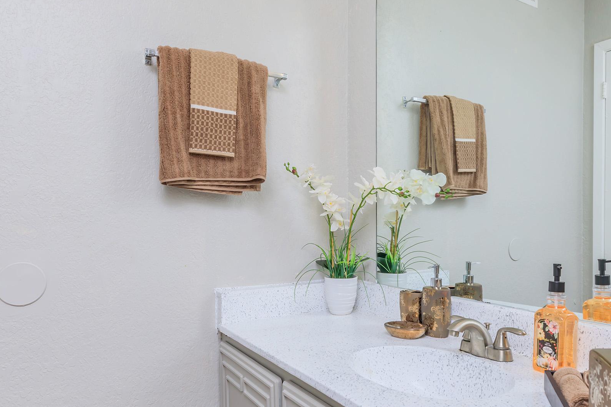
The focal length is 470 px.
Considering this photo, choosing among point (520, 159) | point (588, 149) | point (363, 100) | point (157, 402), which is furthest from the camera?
point (363, 100)

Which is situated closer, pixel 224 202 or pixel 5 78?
pixel 5 78

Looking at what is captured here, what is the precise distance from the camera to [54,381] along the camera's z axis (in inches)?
51.3

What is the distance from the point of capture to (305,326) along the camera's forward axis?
143 cm

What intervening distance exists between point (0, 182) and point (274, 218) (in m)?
0.78

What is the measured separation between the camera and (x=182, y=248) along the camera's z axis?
1475mm

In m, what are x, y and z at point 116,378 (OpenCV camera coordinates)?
(-0.54, 0.50, 1.38)

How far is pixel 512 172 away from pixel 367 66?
2.34 feet

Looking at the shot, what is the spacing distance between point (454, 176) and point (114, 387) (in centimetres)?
115

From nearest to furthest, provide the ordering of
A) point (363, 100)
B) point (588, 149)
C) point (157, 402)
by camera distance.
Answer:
point (588, 149) → point (157, 402) → point (363, 100)

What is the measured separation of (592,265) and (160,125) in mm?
1147

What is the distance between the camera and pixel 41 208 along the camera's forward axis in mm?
1290

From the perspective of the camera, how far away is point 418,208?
1.50 meters

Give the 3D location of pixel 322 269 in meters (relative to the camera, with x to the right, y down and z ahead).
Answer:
(0.06, 0.24, 1.72)

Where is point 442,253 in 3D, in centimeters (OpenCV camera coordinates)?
(42, 15, 143)

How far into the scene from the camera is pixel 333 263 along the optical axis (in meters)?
1.62

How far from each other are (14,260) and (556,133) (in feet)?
4.55

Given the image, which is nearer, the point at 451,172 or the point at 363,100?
the point at 451,172

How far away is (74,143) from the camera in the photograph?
133 centimetres

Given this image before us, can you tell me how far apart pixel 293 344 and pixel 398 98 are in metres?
0.86

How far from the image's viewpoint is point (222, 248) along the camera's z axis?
154cm

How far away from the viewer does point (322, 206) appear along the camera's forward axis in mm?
1706

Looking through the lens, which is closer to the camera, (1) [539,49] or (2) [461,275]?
(1) [539,49]
